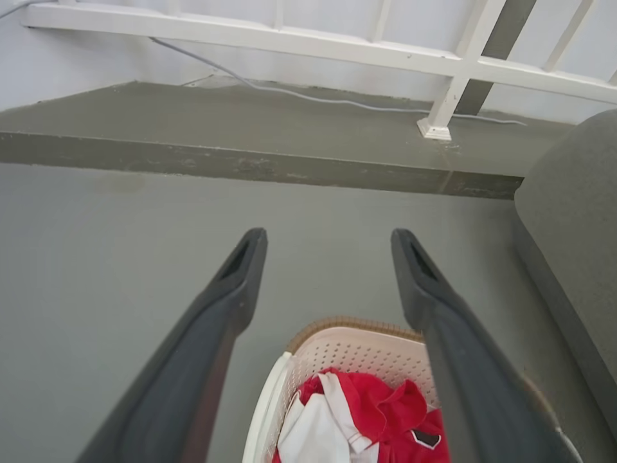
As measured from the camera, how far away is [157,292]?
48.5cm

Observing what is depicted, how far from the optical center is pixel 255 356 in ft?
1.446

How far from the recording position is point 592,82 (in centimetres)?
65.0

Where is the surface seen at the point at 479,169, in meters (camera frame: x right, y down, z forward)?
(0.377, -0.138, 0.679)

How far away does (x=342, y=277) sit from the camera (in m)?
0.540

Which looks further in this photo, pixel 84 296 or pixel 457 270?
pixel 457 270

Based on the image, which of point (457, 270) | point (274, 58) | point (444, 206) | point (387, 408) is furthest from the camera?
point (274, 58)

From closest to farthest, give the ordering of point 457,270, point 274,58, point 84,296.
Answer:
1. point 84,296
2. point 457,270
3. point 274,58

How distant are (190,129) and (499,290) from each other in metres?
0.672

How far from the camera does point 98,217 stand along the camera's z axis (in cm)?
55.9

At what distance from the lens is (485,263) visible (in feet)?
1.965

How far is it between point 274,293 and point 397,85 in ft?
2.324

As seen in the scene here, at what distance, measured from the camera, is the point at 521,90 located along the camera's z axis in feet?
2.795

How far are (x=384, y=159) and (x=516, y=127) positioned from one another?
18.88 inches

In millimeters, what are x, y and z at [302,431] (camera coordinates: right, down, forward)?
(-7, 219, 347)

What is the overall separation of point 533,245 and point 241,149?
0.552 metres

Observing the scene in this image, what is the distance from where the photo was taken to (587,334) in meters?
0.416

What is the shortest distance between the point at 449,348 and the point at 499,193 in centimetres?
77.5

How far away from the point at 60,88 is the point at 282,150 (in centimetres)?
49.4

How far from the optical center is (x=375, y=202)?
672 mm

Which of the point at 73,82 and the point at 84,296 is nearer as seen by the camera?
the point at 84,296

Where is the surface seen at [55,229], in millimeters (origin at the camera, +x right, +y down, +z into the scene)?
(-431, -3, 533)

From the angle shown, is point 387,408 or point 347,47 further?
point 347,47
